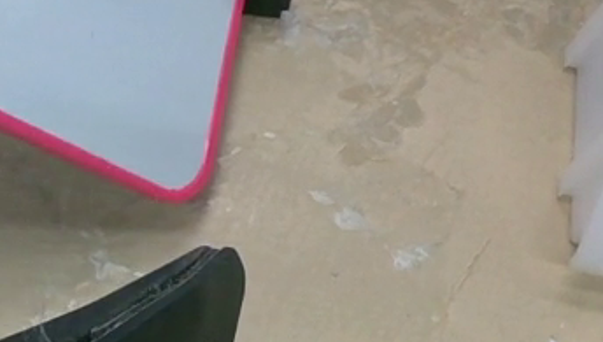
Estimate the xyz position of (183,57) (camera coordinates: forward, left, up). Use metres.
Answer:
(0.370, 0.053, 0.053)

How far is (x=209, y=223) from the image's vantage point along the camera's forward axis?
38.3 centimetres

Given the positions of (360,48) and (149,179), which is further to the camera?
(360,48)

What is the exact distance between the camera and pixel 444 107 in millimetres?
426

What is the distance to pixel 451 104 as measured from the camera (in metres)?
0.428

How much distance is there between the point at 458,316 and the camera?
37.7 centimetres

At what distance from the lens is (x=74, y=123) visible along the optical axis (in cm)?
31.9

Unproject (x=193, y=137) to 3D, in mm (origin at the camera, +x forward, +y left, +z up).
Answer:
(367, 47, 16)

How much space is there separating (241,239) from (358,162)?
7.3cm

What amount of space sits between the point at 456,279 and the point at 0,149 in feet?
0.734

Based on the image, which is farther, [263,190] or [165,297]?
[263,190]

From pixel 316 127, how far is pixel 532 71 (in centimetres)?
14.1

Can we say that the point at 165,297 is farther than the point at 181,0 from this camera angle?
No

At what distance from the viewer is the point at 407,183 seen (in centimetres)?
40.4

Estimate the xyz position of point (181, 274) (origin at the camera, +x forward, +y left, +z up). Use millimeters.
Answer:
(130, 18, -17)

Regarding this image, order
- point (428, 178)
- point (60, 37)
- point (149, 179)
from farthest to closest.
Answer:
point (428, 178), point (149, 179), point (60, 37)

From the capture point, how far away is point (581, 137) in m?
0.418

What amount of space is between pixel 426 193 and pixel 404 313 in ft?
0.218

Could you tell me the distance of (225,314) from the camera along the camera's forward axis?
147mm

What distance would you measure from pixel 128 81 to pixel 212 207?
77mm

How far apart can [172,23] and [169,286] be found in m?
0.261

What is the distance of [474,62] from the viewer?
442 millimetres

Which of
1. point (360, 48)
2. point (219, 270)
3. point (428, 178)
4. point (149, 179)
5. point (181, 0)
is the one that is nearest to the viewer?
point (219, 270)
